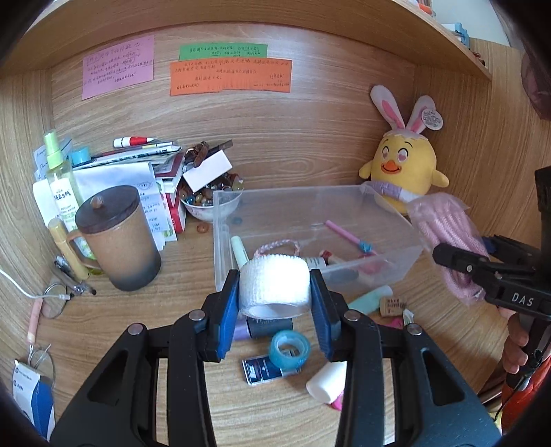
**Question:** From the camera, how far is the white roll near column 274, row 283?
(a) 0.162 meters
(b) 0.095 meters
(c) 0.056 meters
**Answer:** (b) 0.095 meters

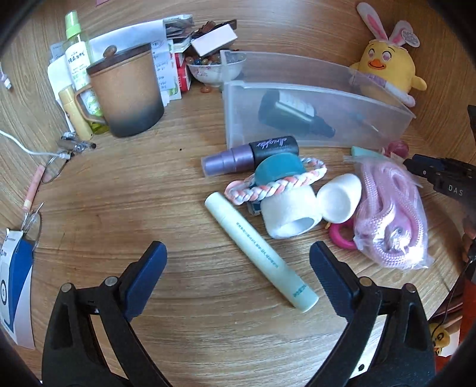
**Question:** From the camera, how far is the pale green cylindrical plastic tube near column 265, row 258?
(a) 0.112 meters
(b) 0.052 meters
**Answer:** (a) 0.112 meters

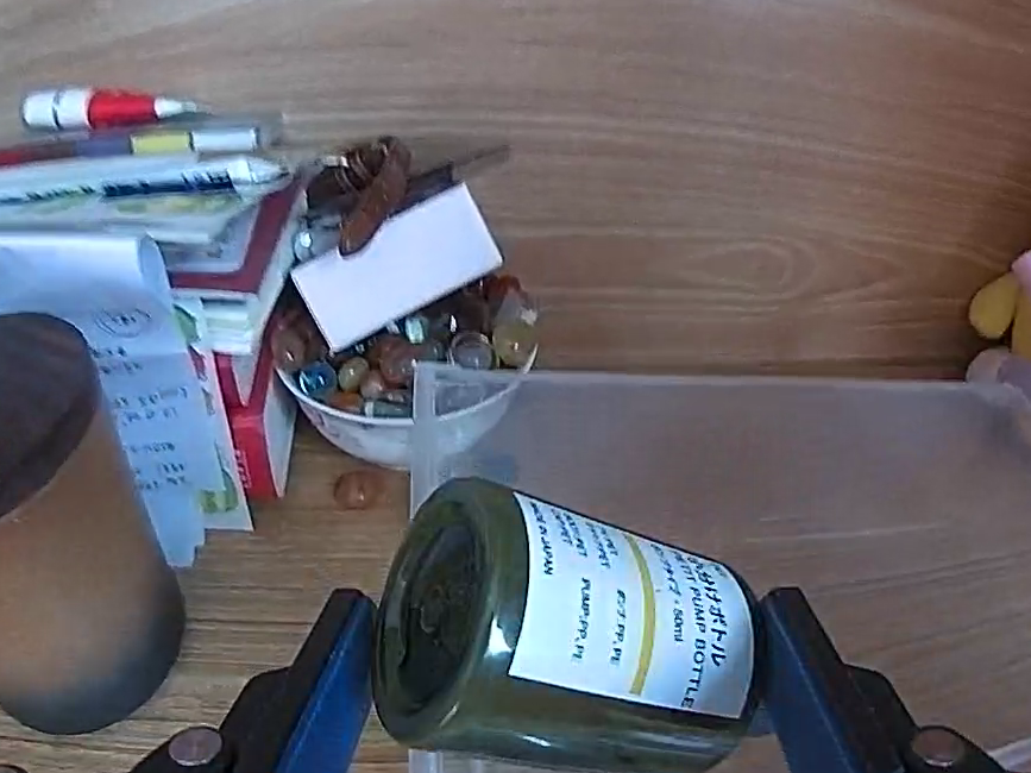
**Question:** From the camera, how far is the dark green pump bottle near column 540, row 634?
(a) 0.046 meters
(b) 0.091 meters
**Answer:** (b) 0.091 meters

